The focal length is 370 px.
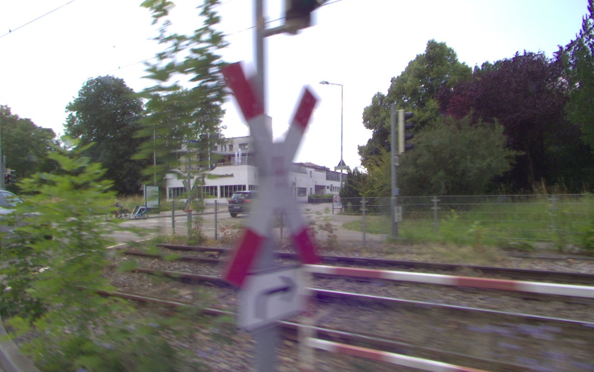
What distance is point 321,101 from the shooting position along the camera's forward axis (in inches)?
96.9

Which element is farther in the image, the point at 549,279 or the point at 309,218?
the point at 549,279

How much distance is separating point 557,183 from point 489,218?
13312 mm

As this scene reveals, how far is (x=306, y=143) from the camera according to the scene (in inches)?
91.6

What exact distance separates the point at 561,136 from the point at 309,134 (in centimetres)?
2384

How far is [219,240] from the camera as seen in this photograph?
477 inches

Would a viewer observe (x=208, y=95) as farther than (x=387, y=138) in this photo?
No

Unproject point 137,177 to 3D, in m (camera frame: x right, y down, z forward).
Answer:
(-22.29, -1.17, 51.83)

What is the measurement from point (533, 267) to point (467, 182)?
24.5 ft

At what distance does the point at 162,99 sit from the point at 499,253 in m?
8.08

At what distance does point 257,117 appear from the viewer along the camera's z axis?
6.76 ft

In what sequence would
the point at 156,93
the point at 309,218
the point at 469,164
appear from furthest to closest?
the point at 469,164
the point at 156,93
the point at 309,218

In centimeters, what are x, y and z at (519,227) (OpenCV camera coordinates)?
(714, 127, 1185)

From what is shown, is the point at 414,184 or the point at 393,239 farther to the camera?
the point at 414,184

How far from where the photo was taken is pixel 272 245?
1052cm

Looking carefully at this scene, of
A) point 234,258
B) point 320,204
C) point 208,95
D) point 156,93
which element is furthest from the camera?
point 320,204

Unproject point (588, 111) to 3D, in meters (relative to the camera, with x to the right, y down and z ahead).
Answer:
(12.32, -3.01, 15.77)

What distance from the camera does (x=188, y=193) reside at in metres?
2.96

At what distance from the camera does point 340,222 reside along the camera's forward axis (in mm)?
18085

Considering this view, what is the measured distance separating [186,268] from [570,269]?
25.5 feet

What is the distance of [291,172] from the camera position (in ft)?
7.23

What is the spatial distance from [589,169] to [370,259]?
2006cm

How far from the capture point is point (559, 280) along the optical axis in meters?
6.42
